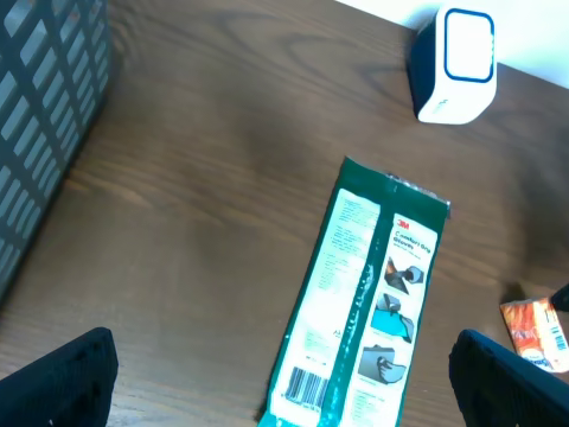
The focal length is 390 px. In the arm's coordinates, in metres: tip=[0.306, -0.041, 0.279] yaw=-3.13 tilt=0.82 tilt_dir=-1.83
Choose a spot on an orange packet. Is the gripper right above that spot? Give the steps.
Orange packet: pixel (530, 316)
Spot straight below the gripper: (194, 345)
Offset right in the picture ≈ 0.351 m
Offset up in the picture ≈ 0.032 m
Picture right, in the arm's axes = (cos(yaw), sin(yaw)) = (cos(-3.13), sin(-3.13)) = (-1.000, -0.012)
Picture up, in the arm's axes = (-sin(yaw), cos(yaw)) = (0.012, -1.000)
Move = offset right · picture right + offset up · picture up = 0.351 · (-1.000, -0.012) + 0.032 · (0.012, -1.000) = (-0.351, -0.036) m
Goal = tip + move = (0.306, -0.041) + (-0.351, -0.036) = (-0.045, -0.077) m
Distance to move = √((-0.351)² + (-0.036)²) = 0.353 m
Lined up (within 0.02 m)? 0.353 ≥ 0.02, so no
